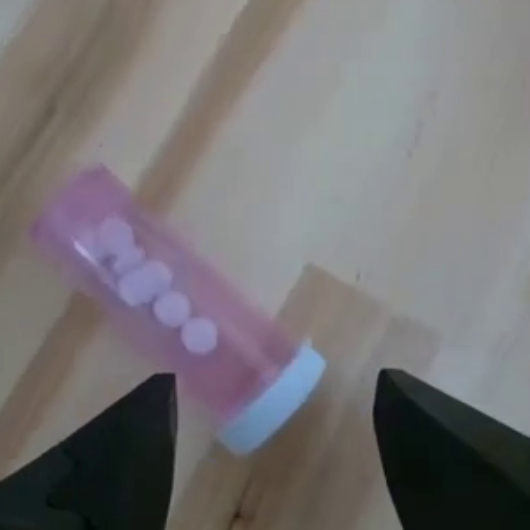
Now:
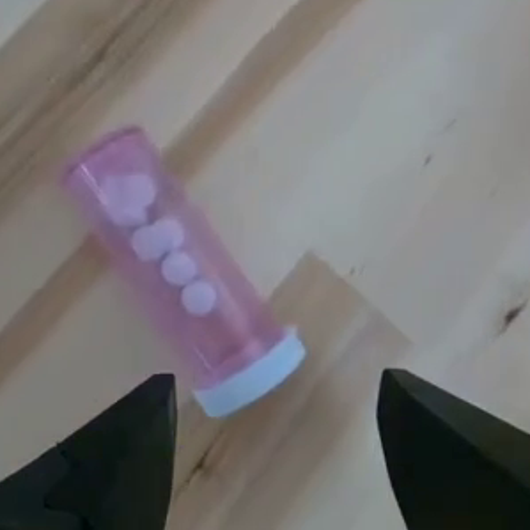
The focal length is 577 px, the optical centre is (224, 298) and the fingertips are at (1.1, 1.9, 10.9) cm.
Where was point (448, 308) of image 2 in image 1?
[473, 293]
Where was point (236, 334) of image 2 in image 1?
[247, 363]
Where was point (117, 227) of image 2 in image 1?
[102, 278]
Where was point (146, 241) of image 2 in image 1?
[133, 287]
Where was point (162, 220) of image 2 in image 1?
[145, 263]
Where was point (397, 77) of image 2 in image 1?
[363, 60]
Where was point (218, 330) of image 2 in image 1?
[227, 363]
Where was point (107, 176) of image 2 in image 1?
[81, 227]
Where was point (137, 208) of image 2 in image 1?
[117, 254]
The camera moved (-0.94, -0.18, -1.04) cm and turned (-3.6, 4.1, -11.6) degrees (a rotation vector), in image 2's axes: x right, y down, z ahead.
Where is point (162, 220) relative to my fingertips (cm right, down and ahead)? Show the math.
Same point in image 1: (145, 263)
Lens distortion: small
Corrected for the turn = (145, 263) rotated by (3.6, -4.1, 11.6) degrees = (115, 206)
Disparity in x = 115 - 162 = -47 px
Pixels from centre = 115 - 224 = -109 px
Depth = (focal length × move right - pixels from centre × move ahead) / disparity = (577 × (-0.94) - (-109) × (-1.04)) / (-47) = (-542.38 - 113.36) / (-47) = -655.74 / (-47) = 14.0 cm
Right of the camera = (x - centre x) × depth / focal length = (162 - 224) × 14.0 / 577 = -1.5 cm
Down from the camera = (y - centre y) × depth / focal length = (220 - 298) × 14.0 / 577 = -1.9 cm
From the fingertips = (right, down, depth) - fingertips = (-1.5, -1.9, 14.0) - (1.1, 1.9, 10.9) = (-2.6, -3.8, 3.1) cm
Between the fingers? no
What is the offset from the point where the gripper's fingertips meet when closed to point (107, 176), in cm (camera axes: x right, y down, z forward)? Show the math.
Same point in image 1: (81, 227)
Lens distortion: small
Corrected for the turn = (81, 227) rotated by (3.6, -4.1, 11.6) degrees = (56, 156)
Disparity in x = 56 - 107 = -51 px
Pixels from centre = 56 - 224 = -168 px
Depth = (focal length × move right - pixels from centre × move ahead) / disparity = (577 × (-0.94) - (-168) × (-1.04)) / (-51) = (-542.38 - 174.72) / (-51) = -717.1 / (-51) = 14.1 cm
Right of the camera = (x - centre x) × depth / focal length = (107 - 224) × 14.1 / 577 = -2.9 cm
Down from the camera = (y - centre y) × depth / focal length = (176 - 298) × 14.1 / 577 = -3.0 cm
From the fingertips = (right, down, depth) - fingertips = (-2.9, -3.0, 14.1) - (1.1, 1.9, 10.9) = (-4.0, -4.9, 3.2) cm
Between the fingers? no
